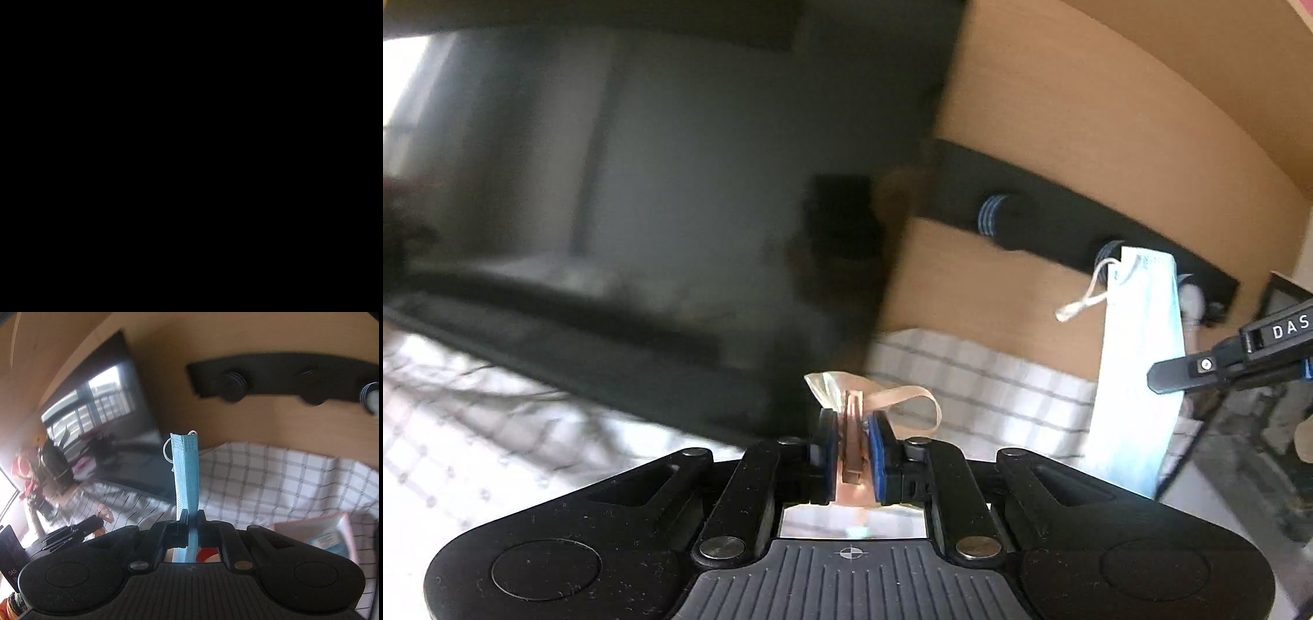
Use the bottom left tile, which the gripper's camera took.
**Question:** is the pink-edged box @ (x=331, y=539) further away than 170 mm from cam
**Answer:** yes

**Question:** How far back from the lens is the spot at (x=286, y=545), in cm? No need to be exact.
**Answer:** Roughly 7 cm.

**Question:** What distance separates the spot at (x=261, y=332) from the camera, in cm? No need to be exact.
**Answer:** It's roughly 21 cm from the lens.

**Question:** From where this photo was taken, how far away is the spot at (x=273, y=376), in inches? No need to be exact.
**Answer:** 10 in or so.

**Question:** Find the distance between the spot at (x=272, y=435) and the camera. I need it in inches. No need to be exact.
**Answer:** 14 in from the camera.

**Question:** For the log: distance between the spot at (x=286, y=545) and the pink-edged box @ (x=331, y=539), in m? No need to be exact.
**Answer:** Best guess: 0.38 m.

